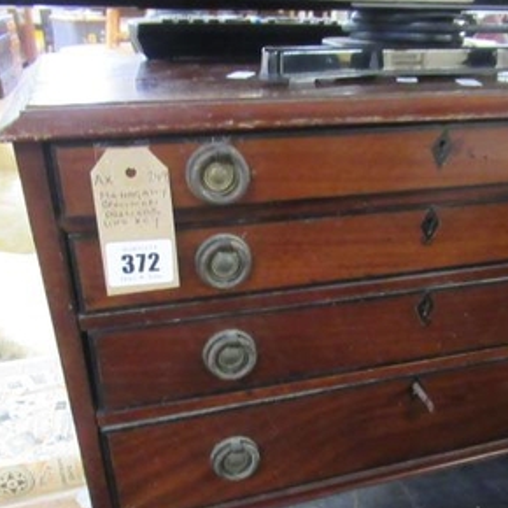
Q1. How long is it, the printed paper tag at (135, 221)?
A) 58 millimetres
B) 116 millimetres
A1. B) 116 millimetres

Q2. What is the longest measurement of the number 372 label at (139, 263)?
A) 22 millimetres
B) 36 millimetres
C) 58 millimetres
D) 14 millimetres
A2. C) 58 millimetres

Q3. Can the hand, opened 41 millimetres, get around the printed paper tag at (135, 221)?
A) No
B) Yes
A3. A) No

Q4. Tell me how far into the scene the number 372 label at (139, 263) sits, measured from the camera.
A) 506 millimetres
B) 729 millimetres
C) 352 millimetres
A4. B) 729 millimetres

